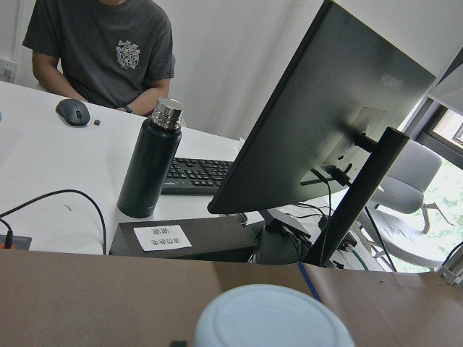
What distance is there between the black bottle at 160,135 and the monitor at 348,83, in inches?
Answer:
About 11.9 inches.
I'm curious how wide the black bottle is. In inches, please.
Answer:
About 2.6 inches.
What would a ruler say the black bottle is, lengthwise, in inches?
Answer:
About 9.0 inches.
